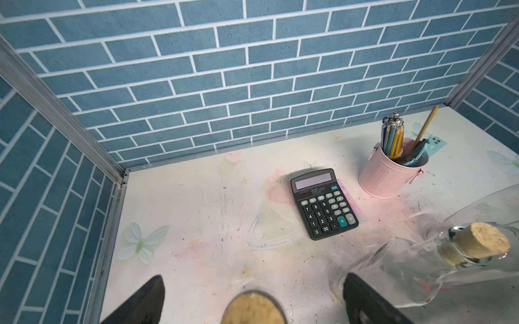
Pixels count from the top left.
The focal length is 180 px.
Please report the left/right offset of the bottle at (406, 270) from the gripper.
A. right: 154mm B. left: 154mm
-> A. right: 154mm
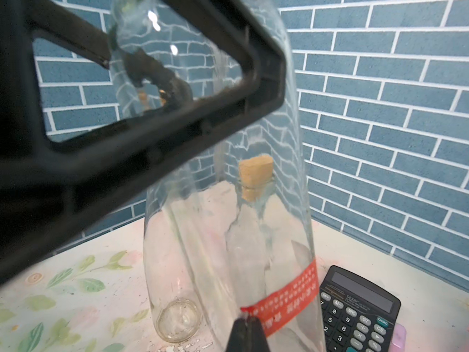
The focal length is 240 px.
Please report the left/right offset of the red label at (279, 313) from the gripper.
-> Right: 17mm
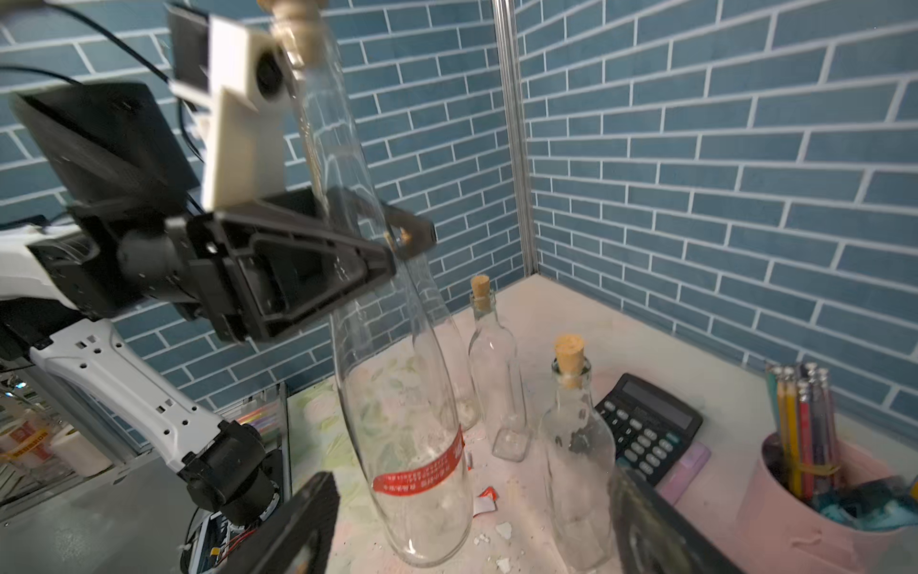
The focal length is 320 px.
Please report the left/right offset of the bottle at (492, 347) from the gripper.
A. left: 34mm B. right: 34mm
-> B. right: 34mm
